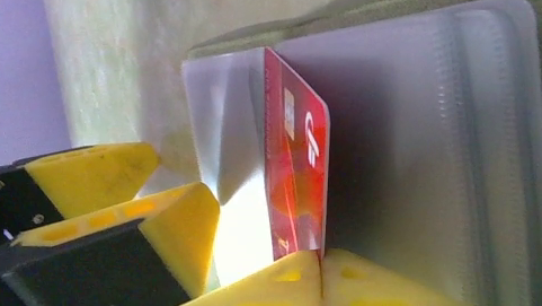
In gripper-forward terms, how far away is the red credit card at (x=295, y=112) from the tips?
0.029 m.
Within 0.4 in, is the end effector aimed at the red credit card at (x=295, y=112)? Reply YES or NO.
NO.
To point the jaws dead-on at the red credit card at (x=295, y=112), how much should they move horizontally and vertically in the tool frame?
Left 0.006 m; up 0.024 m.
